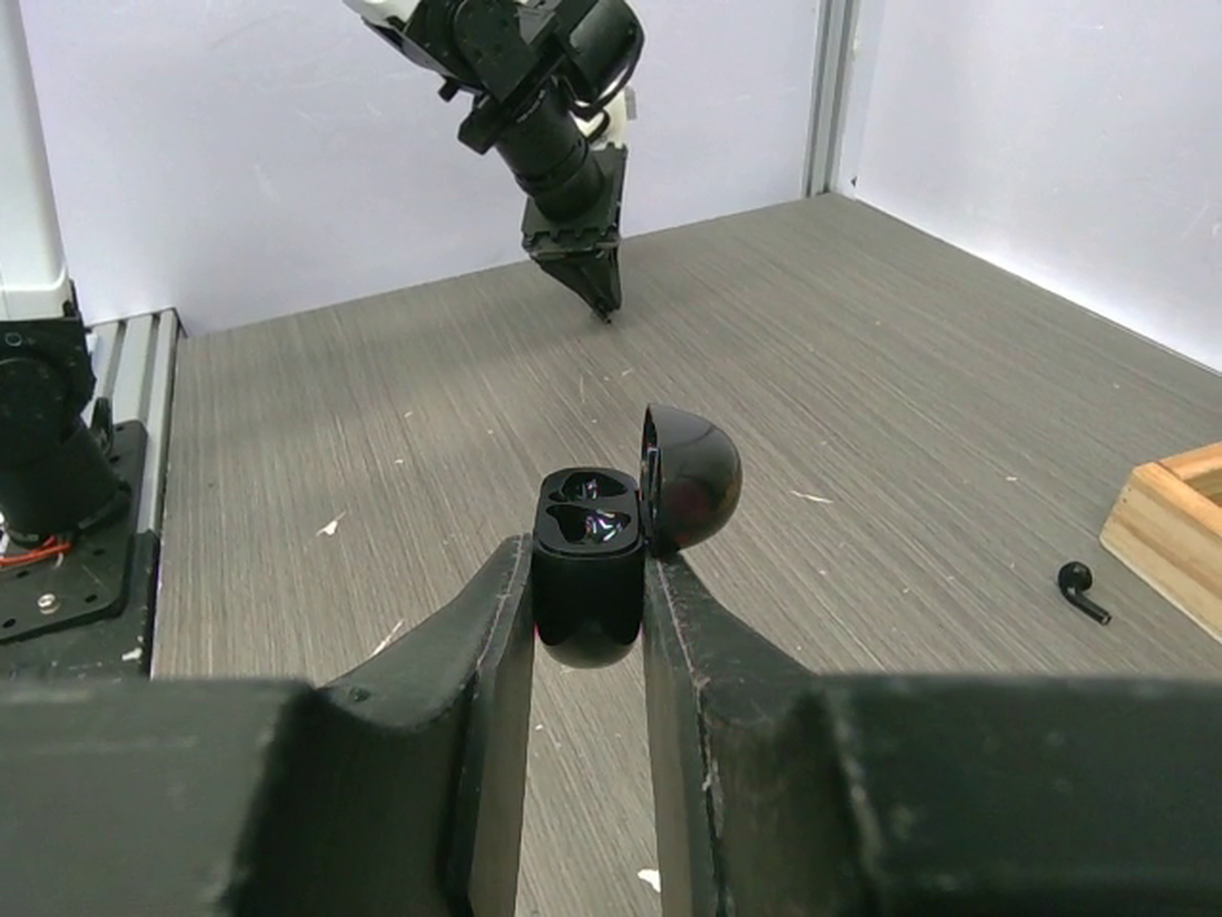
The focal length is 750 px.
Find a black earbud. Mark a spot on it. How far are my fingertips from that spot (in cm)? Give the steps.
Where the fingertips would meet: at (589, 557), depth ≈ 14.9 cm
Black earbud: at (1075, 577), depth ≈ 37.5 cm
Ahead = object depth - fingertip depth = 37.5 - 14.9 = 22.6 cm
Right of the fingertips ≈ 24.2 cm
Down from the fingertips ≈ 3.8 cm
Total distance = √(ahead² + right² + down²) = √(22.6² + 24.2² + 3.8²) = 33.3 cm
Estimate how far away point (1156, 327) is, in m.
0.589
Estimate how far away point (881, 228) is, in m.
0.768
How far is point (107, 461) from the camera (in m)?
0.462
